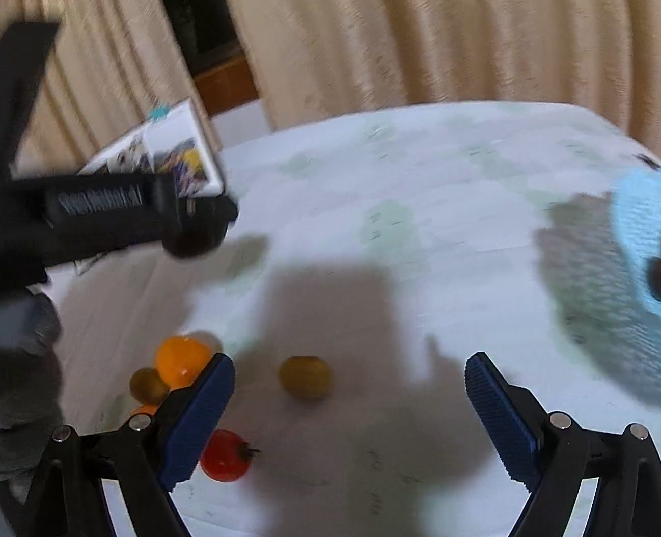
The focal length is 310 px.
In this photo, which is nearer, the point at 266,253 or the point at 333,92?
the point at 266,253

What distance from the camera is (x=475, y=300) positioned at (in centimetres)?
17.6

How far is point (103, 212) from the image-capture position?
0.07 meters

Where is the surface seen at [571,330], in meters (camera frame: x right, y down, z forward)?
(0.138, 0.036, 0.139)

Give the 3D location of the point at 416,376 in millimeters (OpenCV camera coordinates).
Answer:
(45, 57, 154)

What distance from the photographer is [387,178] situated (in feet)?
1.01

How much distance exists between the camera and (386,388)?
0.15m

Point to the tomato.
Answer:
[225,457]

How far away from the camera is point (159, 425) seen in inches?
2.72

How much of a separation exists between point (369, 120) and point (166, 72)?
49.8cm

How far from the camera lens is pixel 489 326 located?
16.1cm

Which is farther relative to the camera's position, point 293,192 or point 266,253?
point 293,192

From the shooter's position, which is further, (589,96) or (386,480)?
(589,96)

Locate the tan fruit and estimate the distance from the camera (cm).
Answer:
(304,377), 15.5 cm

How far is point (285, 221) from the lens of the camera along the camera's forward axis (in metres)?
0.30

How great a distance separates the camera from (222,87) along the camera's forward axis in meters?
0.65

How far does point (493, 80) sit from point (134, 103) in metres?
0.79

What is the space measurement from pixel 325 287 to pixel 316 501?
5.55 inches

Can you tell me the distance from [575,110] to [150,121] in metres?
0.65
